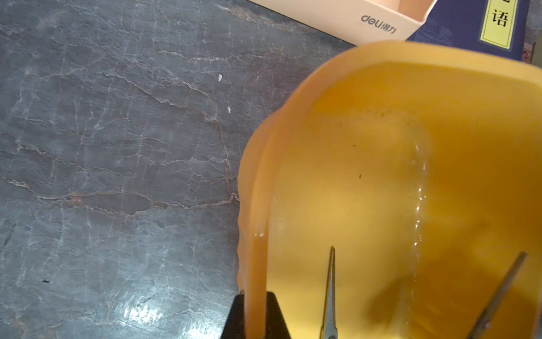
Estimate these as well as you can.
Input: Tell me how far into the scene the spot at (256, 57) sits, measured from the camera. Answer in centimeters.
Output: 21.5 cm
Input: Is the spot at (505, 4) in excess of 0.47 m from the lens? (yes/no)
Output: no
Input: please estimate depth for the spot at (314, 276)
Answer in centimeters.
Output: 15.8 cm
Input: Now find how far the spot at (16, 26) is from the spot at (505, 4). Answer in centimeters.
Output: 47.5 cm
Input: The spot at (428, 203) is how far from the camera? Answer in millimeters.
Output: 178 mm
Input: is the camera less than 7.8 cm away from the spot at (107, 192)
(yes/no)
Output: no
